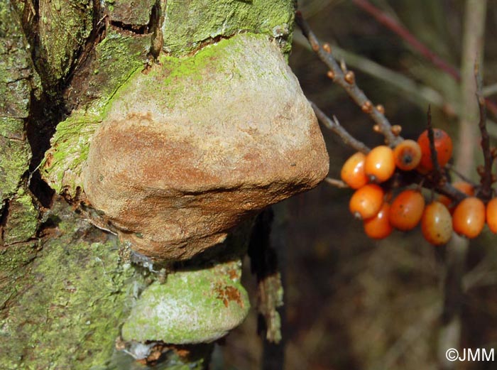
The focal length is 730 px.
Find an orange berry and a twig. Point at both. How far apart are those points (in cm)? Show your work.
Orange berry: pixel (437, 224), depth ≈ 14.5 cm
Twig: pixel (484, 140), depth ≈ 14.0 cm
Gap across the image ≈ 1.8 cm
Depth gap = 14.5 - 14.0 = 0.5 cm
Straight-line distance = sqrt(gap across the image^2 + depth gap^2) = sqrt(1.8^2 + 0.5^2) = 1.9 cm
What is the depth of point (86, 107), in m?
0.117
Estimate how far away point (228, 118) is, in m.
0.108
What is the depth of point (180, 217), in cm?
11.3
